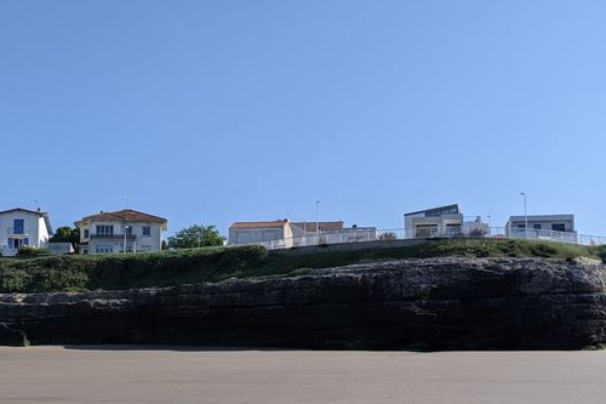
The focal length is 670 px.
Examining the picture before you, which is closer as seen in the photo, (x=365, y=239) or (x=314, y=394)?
(x=314, y=394)

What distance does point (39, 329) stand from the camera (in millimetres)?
33579

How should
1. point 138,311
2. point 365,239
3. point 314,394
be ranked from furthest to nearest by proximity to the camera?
point 365,239, point 138,311, point 314,394

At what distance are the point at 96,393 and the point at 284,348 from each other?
607 inches

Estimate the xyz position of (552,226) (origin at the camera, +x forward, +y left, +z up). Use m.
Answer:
(73.47, -27.00, -2.65)

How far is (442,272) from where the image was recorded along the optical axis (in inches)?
1064

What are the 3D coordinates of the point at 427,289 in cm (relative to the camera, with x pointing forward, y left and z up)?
(2685, -495, -348)

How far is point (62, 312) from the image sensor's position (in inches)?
1321

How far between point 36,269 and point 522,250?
30803 millimetres

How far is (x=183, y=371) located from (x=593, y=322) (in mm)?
15891

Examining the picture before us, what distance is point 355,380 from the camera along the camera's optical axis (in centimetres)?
1458

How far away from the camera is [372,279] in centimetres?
2786

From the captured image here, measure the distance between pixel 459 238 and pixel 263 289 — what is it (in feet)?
45.3

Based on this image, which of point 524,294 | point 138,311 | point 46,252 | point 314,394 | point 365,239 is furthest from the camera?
point 46,252

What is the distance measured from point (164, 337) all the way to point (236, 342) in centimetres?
410

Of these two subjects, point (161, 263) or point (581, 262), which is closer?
point (581, 262)

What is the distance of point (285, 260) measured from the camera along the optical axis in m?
42.1

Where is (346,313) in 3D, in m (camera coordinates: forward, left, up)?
(27.80, -1.78, -4.62)

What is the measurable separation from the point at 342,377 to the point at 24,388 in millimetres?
6840

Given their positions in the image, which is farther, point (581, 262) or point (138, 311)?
point (138, 311)

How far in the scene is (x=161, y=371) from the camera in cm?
1763

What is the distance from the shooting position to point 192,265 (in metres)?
45.2

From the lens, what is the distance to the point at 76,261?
4586 cm
